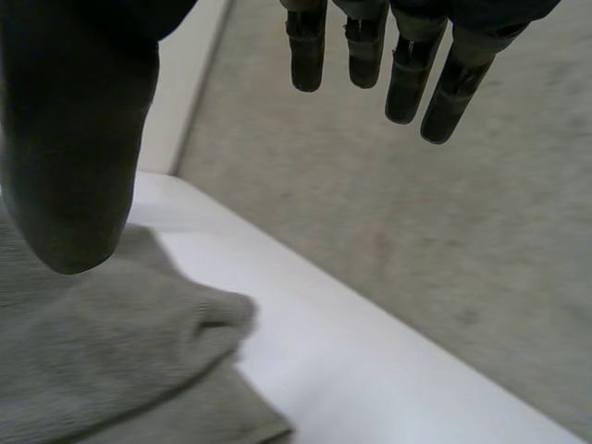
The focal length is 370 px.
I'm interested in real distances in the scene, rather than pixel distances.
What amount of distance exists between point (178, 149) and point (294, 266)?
19.08 inches

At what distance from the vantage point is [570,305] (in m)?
0.52

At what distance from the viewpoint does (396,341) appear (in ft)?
1.89

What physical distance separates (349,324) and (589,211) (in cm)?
37.9

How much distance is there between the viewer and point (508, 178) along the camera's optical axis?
563 mm

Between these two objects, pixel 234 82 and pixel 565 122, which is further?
pixel 234 82

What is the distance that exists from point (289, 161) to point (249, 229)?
173 mm

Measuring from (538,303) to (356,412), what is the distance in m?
0.34

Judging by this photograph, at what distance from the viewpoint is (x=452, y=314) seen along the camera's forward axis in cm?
60.7

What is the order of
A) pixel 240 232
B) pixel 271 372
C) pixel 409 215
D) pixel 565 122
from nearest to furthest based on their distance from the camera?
pixel 271 372
pixel 565 122
pixel 409 215
pixel 240 232

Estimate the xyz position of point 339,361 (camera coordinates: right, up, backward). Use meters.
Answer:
(0.061, -0.185, -0.474)

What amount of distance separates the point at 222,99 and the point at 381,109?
41.5 centimetres

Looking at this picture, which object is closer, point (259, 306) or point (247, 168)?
point (259, 306)

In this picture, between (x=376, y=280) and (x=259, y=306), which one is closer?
(x=259, y=306)

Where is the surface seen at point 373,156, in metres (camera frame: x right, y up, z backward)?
(0.151, 0.117, -0.685)

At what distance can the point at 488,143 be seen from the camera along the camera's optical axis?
1.894 feet

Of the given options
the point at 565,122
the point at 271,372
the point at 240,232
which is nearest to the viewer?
the point at 271,372

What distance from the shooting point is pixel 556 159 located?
529 mm

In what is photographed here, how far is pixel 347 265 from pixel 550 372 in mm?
355

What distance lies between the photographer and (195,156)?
3.117ft

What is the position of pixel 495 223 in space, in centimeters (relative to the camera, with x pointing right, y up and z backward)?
(32.0, -0.7, -57.3)

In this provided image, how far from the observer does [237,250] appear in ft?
2.24

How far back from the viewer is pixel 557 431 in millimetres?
511
